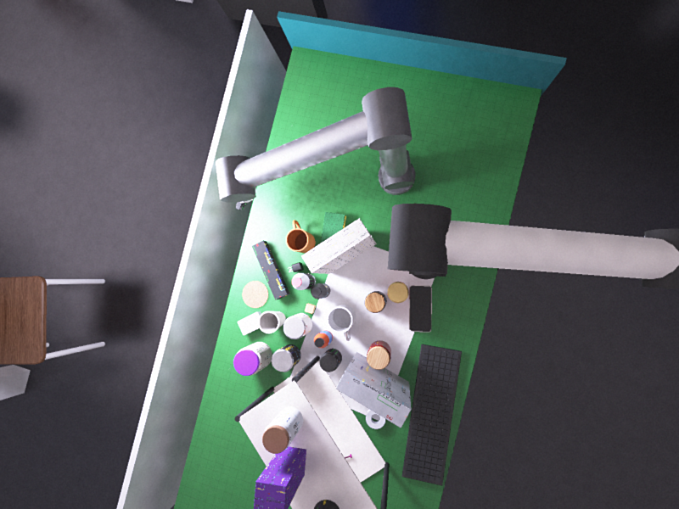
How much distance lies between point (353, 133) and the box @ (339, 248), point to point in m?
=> 0.35 m.
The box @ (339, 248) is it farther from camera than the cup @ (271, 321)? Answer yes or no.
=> No.
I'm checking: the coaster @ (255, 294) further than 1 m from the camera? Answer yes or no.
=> Yes.
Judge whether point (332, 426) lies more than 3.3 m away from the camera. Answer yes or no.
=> No.
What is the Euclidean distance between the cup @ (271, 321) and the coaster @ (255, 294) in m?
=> 0.11 m.
